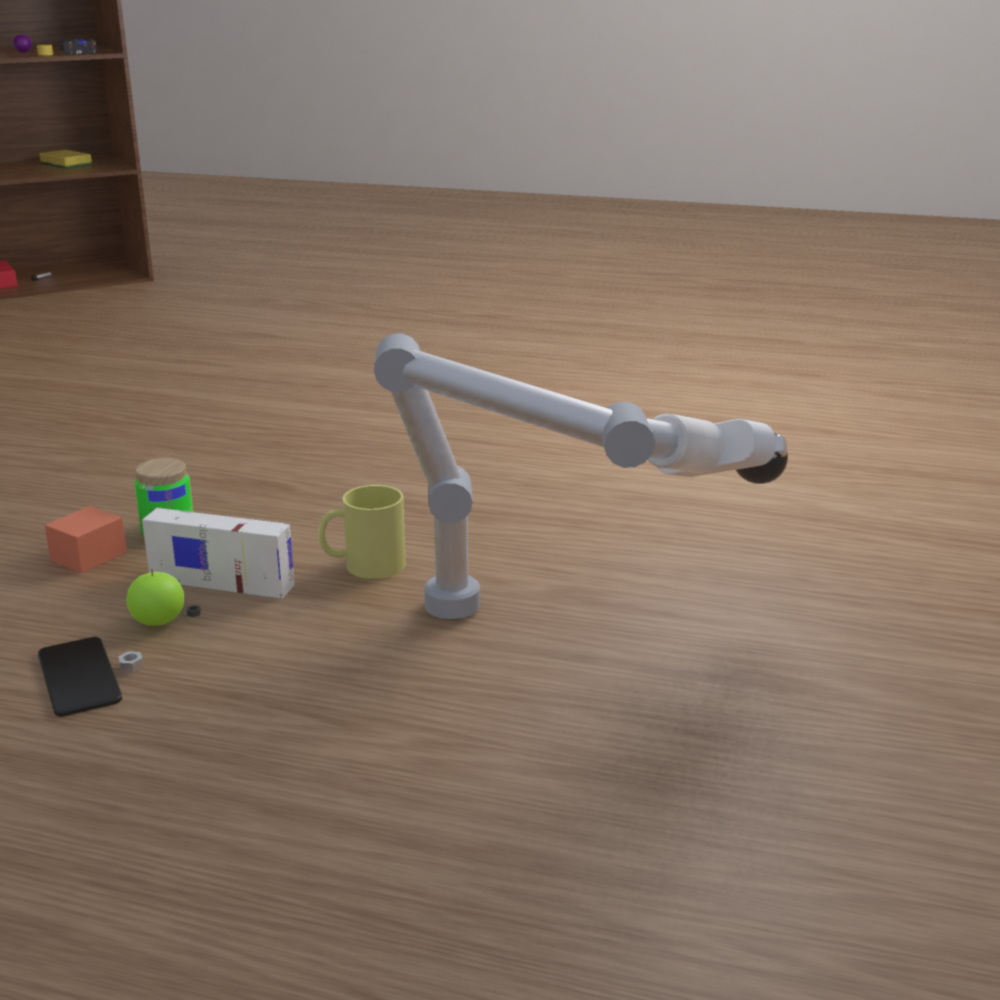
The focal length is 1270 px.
[INFO] point (212, 486) distance from lens: 2.0 meters.
[INFO] point (429, 544) camera range: 1.8 meters.
[INFO] distance from point (429, 544) to the jar at (162, 487): 0.4 meters.
[INFO] farther target (point (59, 717), the box at (220, 552)): The box at (220, 552).
[INFO] lens-to-point (102, 572) distance: 1.7 meters.
[INFO] lens-to-jar at (162, 487) distance: 1.8 meters.
